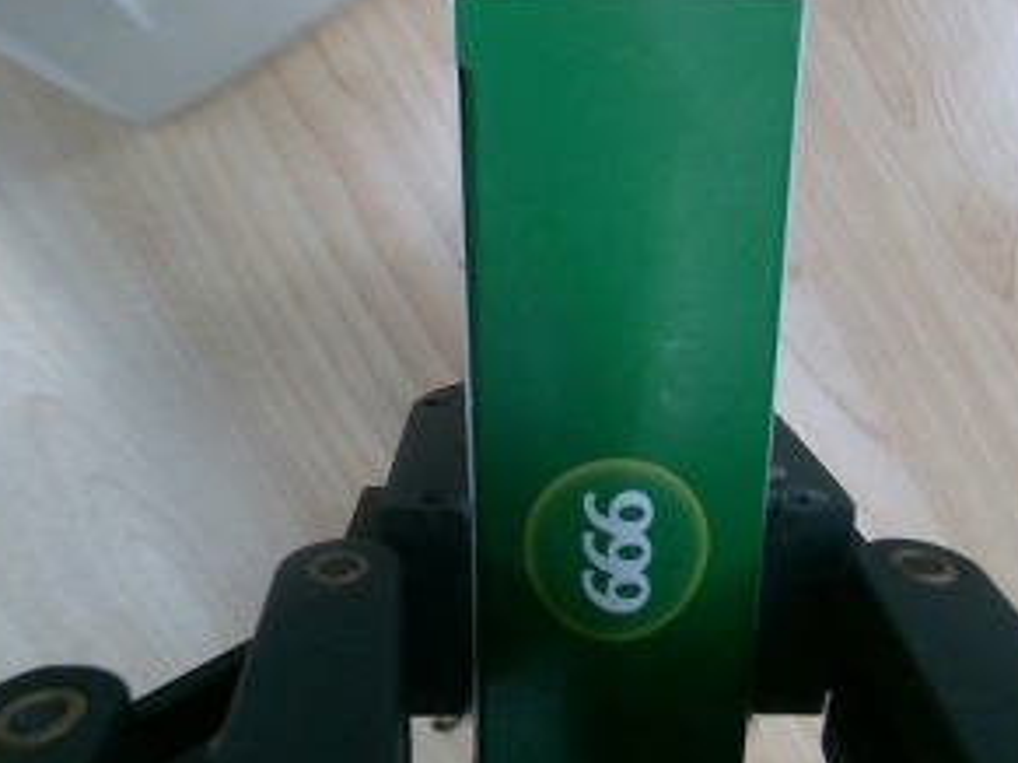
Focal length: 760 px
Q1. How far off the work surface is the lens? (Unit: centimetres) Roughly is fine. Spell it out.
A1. Twenty-four centimetres.

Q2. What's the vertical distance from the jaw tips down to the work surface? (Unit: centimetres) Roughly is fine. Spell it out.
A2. Thirteen centimetres.

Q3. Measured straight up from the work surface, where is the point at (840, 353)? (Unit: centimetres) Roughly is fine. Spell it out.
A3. Zero centimetres.

